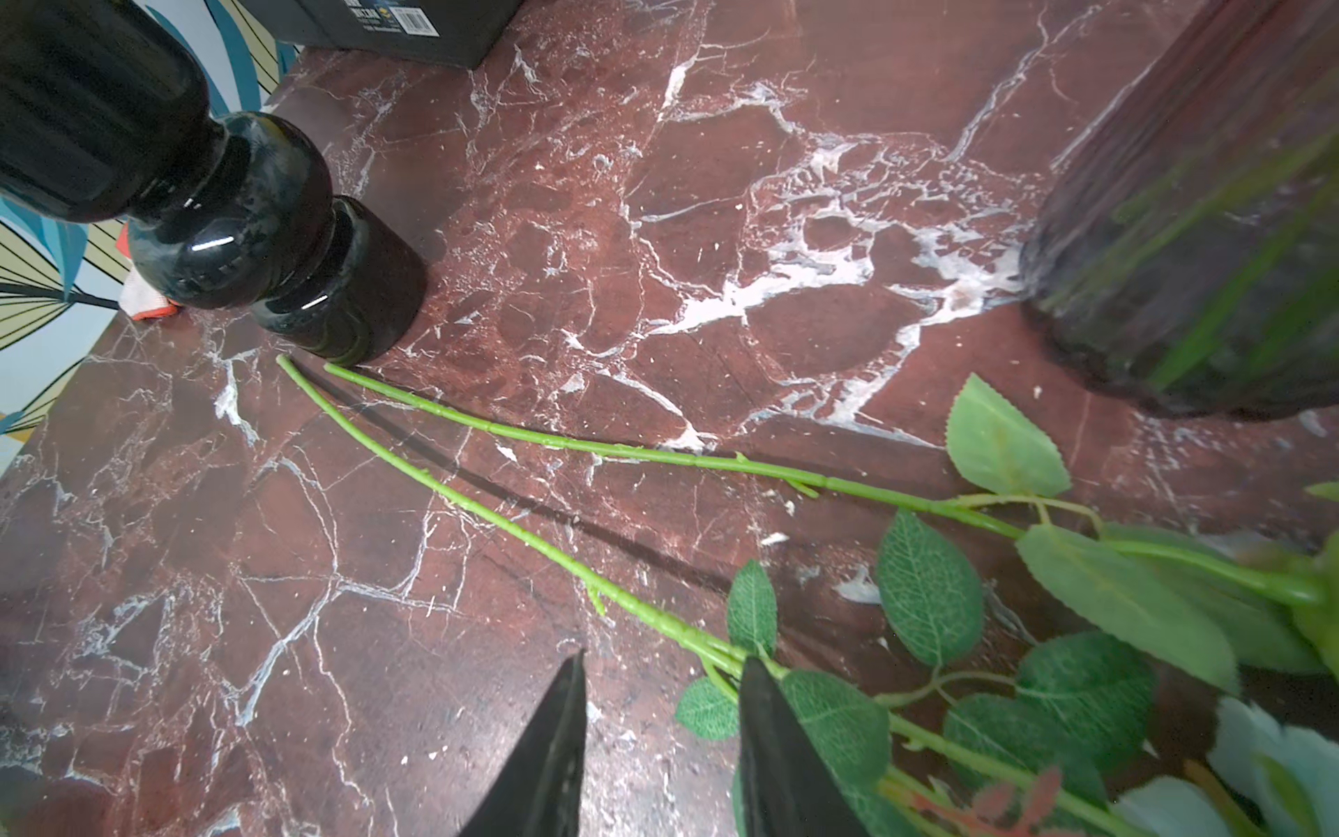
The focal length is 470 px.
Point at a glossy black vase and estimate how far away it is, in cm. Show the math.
Pixel: (244, 231)
Edges: (137, 269), (235, 113)
Size in the image = √((235 − 137)² + (269 − 113)²) = 184 px
Physical size ≈ 8.5 cm
Distance = focal length × physical size / size in the image = 470 × 8.5 / 184 = 21.7 cm
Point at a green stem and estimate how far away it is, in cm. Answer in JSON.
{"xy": [621, 451], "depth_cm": 22.6}
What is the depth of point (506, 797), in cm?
6.2
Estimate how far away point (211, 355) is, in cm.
36.8
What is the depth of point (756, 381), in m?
0.223
